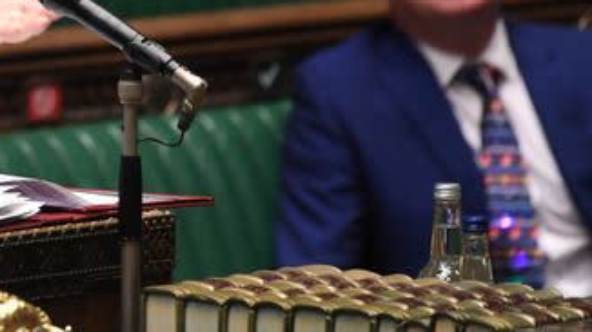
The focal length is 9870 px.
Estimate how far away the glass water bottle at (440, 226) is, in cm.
1003.2
